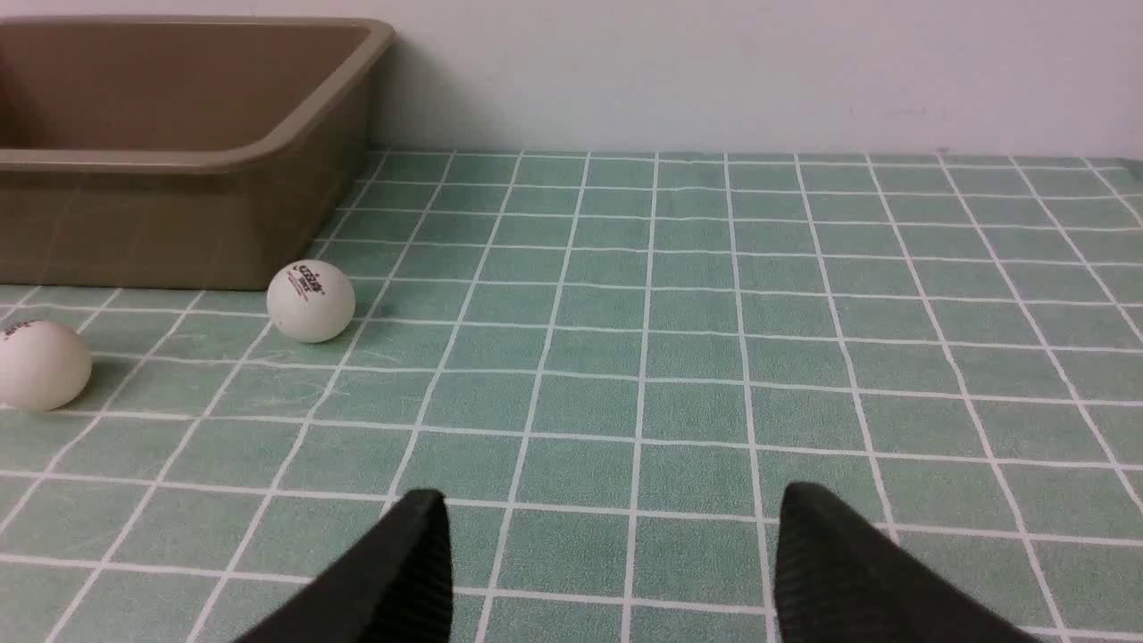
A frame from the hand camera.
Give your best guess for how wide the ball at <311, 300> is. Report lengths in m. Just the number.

0.039

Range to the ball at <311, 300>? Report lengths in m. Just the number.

0.376

